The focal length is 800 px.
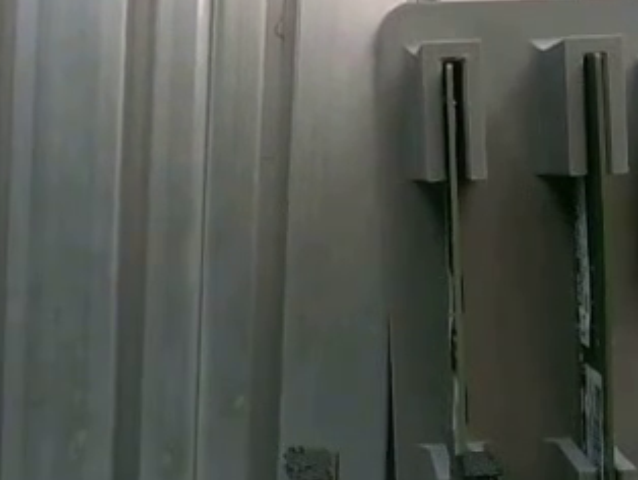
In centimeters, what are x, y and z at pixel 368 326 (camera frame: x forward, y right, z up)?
(23.4, 1.5, -2.5)

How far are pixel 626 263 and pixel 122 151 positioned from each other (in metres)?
0.15

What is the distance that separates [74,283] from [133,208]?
0.03 m

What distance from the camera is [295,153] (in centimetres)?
22.9

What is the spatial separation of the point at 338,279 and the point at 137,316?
0.194 feet

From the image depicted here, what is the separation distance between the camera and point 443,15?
21.9cm

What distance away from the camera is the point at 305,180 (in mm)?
230

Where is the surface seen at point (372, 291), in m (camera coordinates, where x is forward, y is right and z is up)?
(0.233, 0.016, -0.015)

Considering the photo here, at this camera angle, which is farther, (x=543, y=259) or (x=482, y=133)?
(x=543, y=259)

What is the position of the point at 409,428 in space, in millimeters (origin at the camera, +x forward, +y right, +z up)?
(230, 26, -53)

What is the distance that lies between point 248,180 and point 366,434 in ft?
0.27

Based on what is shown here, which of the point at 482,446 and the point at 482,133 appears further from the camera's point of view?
the point at 482,446

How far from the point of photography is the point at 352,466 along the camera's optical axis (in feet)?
0.78

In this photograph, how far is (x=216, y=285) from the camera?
0.23 meters

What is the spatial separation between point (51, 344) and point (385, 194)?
0.346ft

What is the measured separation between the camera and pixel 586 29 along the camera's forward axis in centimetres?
21.8

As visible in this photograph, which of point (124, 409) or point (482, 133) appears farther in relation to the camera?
point (124, 409)

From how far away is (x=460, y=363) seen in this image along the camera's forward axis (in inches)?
8.07

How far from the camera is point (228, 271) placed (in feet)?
0.77

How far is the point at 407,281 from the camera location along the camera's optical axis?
8.92 inches
